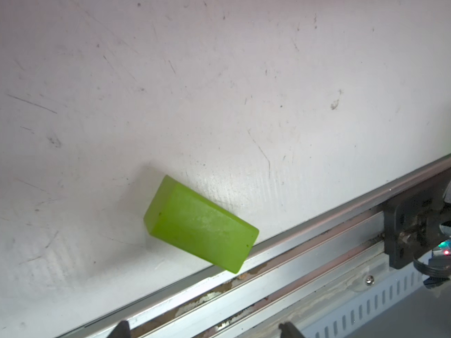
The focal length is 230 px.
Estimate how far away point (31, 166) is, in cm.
11.9
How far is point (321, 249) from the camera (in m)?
0.20
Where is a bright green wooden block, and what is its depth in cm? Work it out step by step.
Location: (185, 220)
Edges: (187, 251), (213, 203)
Size in the image = sqrt((213 - 187)^2 + (251 - 203)^2) = 55 px
Real size: about 2.9 cm
Depth = focal length * real size / size in the image = 230 * 2.9 / 55 = 12.1 cm
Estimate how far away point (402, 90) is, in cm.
19.3
